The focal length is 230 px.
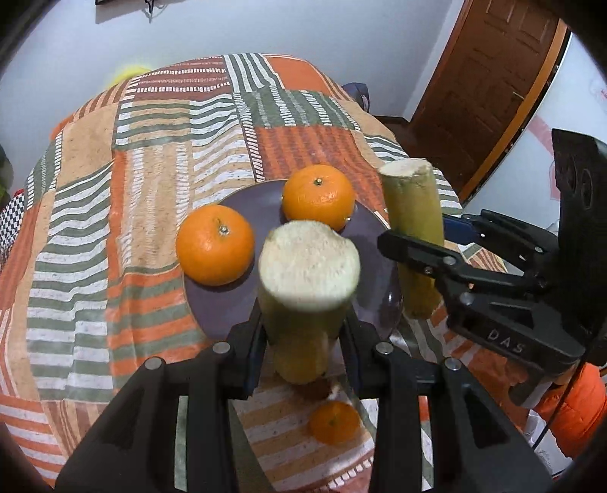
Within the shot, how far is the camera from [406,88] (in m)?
1.52

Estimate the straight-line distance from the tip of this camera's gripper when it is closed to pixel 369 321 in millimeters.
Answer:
77

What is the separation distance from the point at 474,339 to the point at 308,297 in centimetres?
7.8

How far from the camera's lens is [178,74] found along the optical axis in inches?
12.02

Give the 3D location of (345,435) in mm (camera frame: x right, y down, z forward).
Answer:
(27, 125, 114)

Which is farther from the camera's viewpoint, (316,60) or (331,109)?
(316,60)

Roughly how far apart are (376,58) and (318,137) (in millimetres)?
1470

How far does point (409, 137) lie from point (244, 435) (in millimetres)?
2228

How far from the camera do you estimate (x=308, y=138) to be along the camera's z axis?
31.5 cm

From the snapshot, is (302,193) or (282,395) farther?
(302,193)

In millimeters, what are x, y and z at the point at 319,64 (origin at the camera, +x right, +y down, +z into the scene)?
(88, -1058, 1073)

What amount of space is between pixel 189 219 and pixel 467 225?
199 mm

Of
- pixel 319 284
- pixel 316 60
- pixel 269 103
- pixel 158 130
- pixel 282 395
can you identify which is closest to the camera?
pixel 319 284

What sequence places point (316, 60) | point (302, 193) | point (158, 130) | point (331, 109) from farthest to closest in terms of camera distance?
point (316, 60) > point (331, 109) > point (158, 130) > point (302, 193)

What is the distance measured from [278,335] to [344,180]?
0.16 m

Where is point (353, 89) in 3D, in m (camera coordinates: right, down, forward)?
(0.284, -0.897, 1.116)

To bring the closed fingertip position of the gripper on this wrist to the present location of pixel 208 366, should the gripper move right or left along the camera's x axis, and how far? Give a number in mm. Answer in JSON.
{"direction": "left", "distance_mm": 31}

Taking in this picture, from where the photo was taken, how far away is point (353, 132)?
14.26 inches

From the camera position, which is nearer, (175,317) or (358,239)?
(175,317)

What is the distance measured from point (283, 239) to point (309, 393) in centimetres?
13.4

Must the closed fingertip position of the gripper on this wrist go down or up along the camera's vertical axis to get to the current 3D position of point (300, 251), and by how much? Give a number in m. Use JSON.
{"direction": "up", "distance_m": 0.033}

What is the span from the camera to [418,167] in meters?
0.12

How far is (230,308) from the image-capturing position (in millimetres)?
172

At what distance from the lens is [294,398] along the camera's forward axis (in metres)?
0.14

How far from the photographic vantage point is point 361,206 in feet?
0.78

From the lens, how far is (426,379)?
0.199 feet

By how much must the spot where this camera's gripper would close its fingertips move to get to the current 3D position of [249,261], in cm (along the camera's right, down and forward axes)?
(-4.2, -2.2, 4.5)
